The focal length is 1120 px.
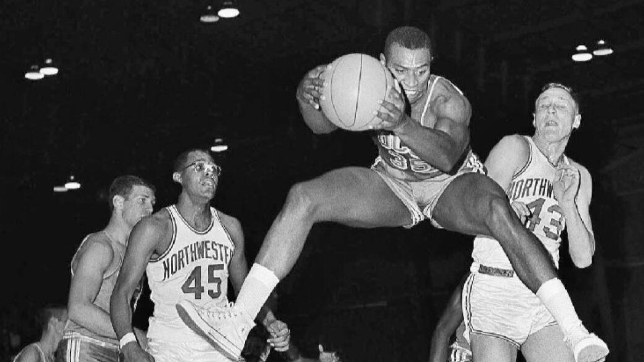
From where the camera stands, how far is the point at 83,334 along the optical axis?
6132mm

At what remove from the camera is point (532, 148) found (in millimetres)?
4940

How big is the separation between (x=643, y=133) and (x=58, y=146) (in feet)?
21.6

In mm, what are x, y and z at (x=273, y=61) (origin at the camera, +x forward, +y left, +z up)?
(11567, 503, 1224)

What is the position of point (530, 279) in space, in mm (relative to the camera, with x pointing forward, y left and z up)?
(4290, -793, -374)

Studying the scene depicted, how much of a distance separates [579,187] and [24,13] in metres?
6.62

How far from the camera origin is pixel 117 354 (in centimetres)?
619

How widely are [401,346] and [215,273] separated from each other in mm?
7162

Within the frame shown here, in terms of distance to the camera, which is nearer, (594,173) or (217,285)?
(217,285)

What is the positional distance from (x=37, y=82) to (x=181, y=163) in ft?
19.3

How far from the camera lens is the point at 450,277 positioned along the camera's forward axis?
12.8 meters

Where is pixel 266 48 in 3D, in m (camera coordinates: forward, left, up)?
(11.31, 0.56, 1.33)

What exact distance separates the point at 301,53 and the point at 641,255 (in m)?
4.46

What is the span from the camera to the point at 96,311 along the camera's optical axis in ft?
19.7

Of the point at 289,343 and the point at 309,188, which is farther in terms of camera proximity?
the point at 289,343

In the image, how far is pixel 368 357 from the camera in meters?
12.5

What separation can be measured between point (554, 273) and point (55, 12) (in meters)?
6.91

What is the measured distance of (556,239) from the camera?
16.2 feet

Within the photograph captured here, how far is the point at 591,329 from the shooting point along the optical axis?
39.2 feet

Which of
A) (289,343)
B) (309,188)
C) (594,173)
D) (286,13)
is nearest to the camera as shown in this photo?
(309,188)

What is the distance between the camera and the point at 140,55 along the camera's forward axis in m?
11.2

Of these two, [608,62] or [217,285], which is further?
[608,62]

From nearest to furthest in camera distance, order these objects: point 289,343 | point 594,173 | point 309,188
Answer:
point 309,188 < point 289,343 < point 594,173
